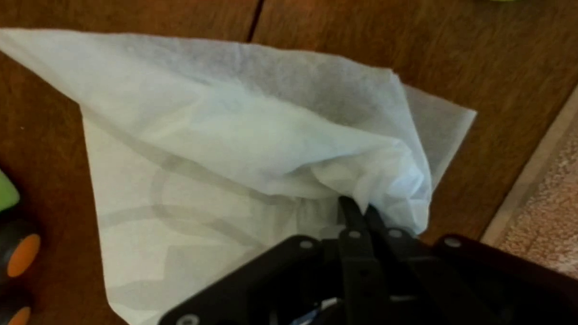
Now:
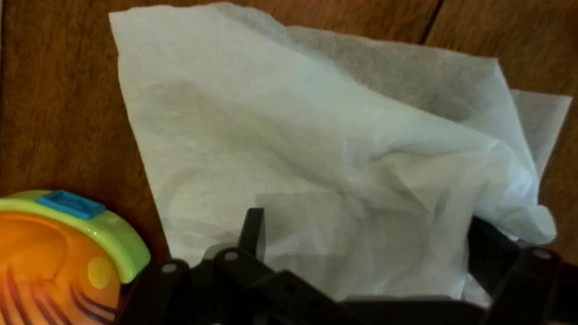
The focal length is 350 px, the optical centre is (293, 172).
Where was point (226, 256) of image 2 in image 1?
on the gripper
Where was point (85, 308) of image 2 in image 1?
out of view
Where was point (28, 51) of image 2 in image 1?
out of view
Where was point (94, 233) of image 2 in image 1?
out of view
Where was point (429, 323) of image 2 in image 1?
on the gripper
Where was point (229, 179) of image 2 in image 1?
[94, 112]
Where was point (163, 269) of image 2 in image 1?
on the gripper
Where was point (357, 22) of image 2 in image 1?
out of view
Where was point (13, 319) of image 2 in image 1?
out of view
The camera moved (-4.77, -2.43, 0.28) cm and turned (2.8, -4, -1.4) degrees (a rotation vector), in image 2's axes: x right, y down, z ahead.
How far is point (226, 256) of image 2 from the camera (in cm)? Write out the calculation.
Same point in image 1: it moves with the camera, so can't triangulate
Estimated depth ≈ 11.4 cm
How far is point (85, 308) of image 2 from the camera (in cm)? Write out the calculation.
Same point in image 1: out of view, so can't triangulate
Estimated depth ≈ 13.0 cm
